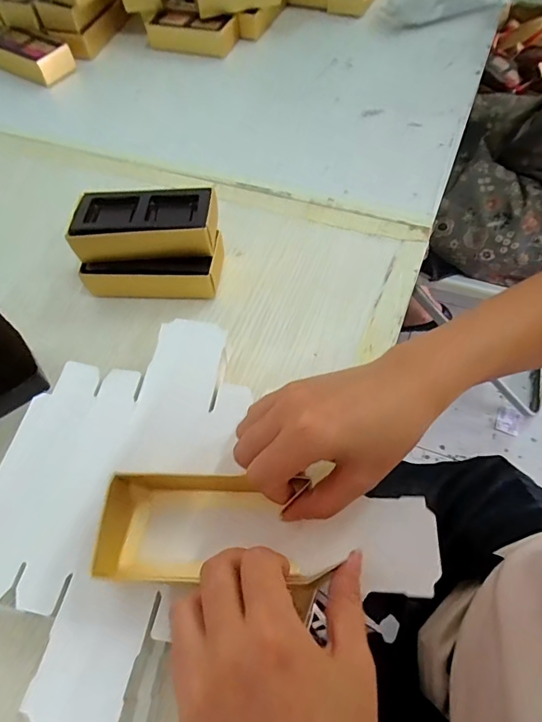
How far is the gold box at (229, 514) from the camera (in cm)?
25.8
